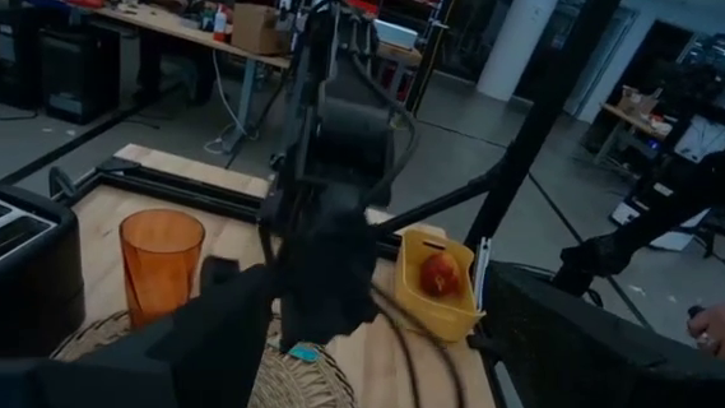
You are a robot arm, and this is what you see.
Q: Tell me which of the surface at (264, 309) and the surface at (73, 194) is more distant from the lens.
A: surface at (73, 194)
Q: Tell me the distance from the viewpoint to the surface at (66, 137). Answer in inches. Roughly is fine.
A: 99
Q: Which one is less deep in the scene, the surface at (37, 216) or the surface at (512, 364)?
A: surface at (512, 364)
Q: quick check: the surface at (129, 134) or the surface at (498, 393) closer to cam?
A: surface at (498, 393)
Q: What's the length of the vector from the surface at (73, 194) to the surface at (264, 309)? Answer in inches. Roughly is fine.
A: 30
